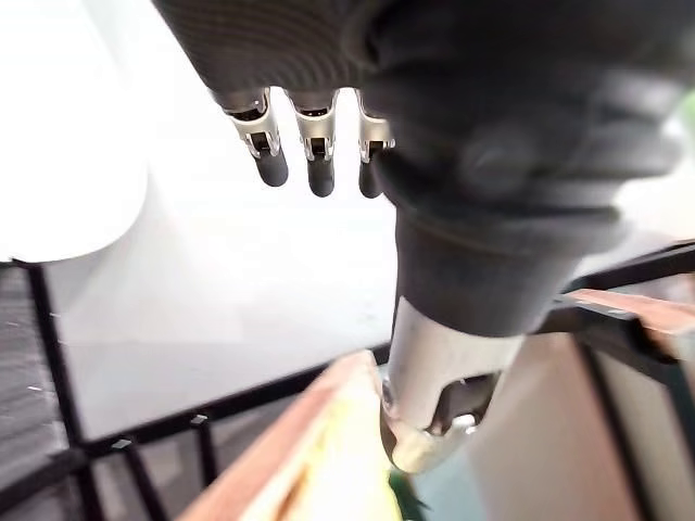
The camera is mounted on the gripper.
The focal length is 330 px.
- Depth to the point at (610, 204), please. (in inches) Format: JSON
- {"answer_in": 2.4}
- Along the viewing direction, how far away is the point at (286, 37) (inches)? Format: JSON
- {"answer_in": 2.7}
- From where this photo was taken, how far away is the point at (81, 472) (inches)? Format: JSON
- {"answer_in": 29.3}
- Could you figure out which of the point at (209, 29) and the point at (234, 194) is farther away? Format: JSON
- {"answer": "point at (234, 194)"}
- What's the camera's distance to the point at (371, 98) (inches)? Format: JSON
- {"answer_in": 2.5}
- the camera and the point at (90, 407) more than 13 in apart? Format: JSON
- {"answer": true}
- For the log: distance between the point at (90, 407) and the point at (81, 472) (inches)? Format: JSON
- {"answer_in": 6.0}
